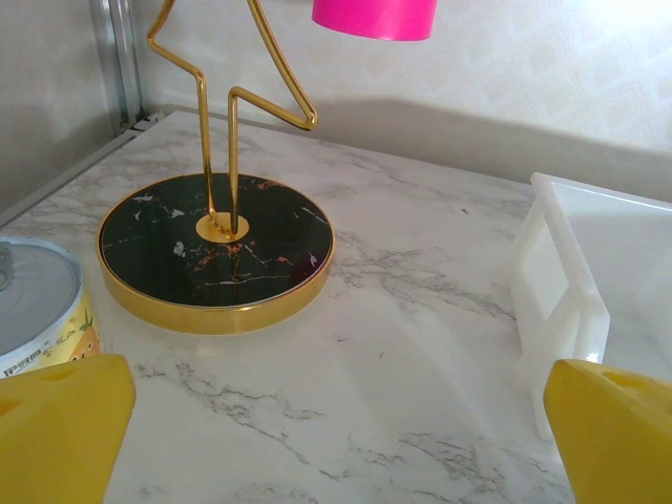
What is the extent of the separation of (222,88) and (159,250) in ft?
0.966

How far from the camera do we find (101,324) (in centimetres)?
22.9

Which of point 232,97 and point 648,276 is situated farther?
point 648,276

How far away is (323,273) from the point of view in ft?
0.883

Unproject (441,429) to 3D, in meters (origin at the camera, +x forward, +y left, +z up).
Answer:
(0.209, -0.055, -0.092)

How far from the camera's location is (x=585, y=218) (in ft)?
0.944

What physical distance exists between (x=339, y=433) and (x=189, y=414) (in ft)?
0.240

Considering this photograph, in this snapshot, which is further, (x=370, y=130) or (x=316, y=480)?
(x=370, y=130)

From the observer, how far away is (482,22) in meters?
0.392

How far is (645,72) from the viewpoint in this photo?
1.295ft

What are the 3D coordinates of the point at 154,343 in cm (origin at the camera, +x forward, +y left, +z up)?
(22.4, 9.9, -5.1)

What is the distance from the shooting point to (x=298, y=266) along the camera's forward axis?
10.26 inches

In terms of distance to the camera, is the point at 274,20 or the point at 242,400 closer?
the point at 242,400

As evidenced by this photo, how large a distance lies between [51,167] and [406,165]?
1.183 ft

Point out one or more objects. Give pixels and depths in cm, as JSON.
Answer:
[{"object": "containers", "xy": [572, 284], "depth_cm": 19.7}, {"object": "small tin", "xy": [37, 305], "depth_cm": 15.8}]

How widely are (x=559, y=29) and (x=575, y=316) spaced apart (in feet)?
1.065

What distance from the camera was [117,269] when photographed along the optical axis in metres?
0.237

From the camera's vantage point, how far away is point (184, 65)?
235 millimetres
